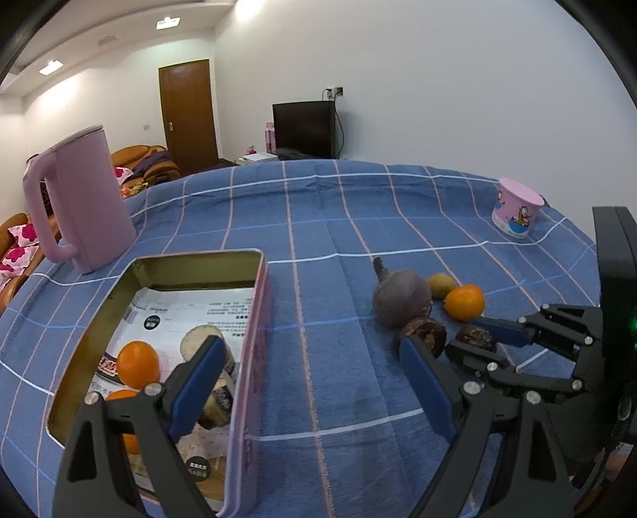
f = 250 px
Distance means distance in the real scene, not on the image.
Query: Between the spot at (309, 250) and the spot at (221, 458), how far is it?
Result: 0.233 m.
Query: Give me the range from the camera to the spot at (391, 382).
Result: 0.156 m.
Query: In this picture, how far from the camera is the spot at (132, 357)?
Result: 0.133 m.
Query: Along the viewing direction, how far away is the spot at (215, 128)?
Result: 3.530 m.
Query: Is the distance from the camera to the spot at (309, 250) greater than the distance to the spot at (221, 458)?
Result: Yep.
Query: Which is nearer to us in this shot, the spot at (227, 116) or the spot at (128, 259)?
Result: The spot at (128, 259).
